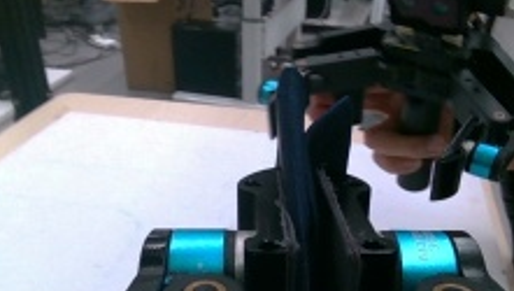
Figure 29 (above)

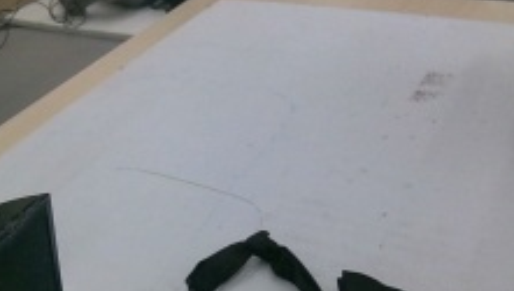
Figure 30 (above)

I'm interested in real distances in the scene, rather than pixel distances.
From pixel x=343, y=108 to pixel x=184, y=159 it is 5.3 inches.
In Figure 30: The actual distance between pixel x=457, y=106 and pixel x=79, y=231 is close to 11.6 inches.
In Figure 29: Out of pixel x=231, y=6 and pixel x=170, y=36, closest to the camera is pixel x=170, y=36.
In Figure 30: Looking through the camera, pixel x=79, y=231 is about 12.8 inches away.
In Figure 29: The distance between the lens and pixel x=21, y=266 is 15.4 inches.
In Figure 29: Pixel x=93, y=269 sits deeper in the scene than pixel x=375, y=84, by 3.8 inches.
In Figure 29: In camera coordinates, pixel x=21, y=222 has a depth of 17.4 inches.
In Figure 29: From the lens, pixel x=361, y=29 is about 12.1 inches away.
